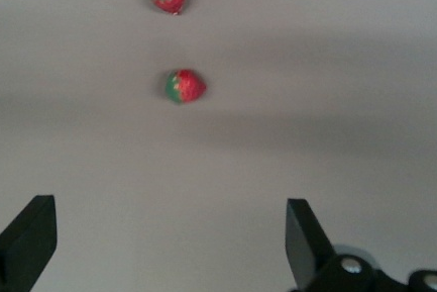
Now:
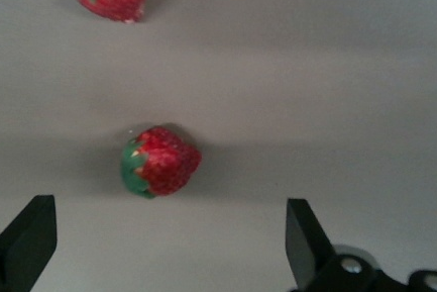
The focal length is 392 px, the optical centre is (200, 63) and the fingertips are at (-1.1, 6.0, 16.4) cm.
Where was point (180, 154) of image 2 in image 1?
[196, 83]
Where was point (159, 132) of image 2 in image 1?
[186, 72]
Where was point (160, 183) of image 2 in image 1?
[185, 96]
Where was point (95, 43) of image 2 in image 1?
[156, 25]
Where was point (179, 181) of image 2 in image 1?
[195, 96]
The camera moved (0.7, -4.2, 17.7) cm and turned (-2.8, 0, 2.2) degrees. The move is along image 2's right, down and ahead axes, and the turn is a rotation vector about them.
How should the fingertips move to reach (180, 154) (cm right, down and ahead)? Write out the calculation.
Match in image 1: (196, 83)
Lens distortion: small
With the camera's turn undone = (196, 83) rotated by (2.8, 0, -2.2) degrees = (196, 64)
Parallax in y = 64 - 154 = -90 px
Pixels from centre = 64 - 63 = 1 px
Depth = (focal length * move down - pixels from centre * move ahead) / parallax = (392 * (-4.2) - 1 * 17.7) / (-90) = (-1646.4 - 17.7) / (-90) = -1664.1 / (-90) = 18.5 cm
Right of the camera = (x - centre x) * depth / focal length = (180 - 200) * 18.5 / 392 = -0.9 cm
Down from the camera = (y - centre y) * depth / focal length = (154 - 63) * 18.5 / 392 = 4.3 cm
Offset = (right, down, depth) - fingertips = (-0.9, 4.3, 18.5) - (-1.1, 6.0, 16.4) = (0.2, -1.7, 2.1) cm
Between the fingers? no
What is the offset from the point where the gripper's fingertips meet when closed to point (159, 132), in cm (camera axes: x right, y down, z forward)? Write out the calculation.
Match in image 1: (186, 72)
Lens distortion: small
With the camera's turn undone = (186, 72) rotated by (2.8, 0, -2.2) degrees = (186, 53)
Parallax in y = 53 - 132 = -79 px
Pixels from centre = 53 - 63 = -10 px
Depth = (focal length * move down - pixels from centre * move ahead) / parallax = (392 * (-4.2) - (-10) * 17.7) / (-79) = (-1646.4 - (-177)) / (-79) = -1469.4 / (-79) = 18.6 cm
Right of the camera = (x - centre x) * depth / focal length = (159 - 200) * 18.6 / 392 = -1.9 cm
Down from the camera = (y - centre y) * depth / focal length = (132 - 63) * 18.6 / 392 = 3.3 cm
Offset = (right, down, depth) - fingertips = (-1.9, 3.3, 18.6) - (-1.1, 6.0, 16.4) = (-0.8, -2.7, 2.2) cm
Between the fingers? no
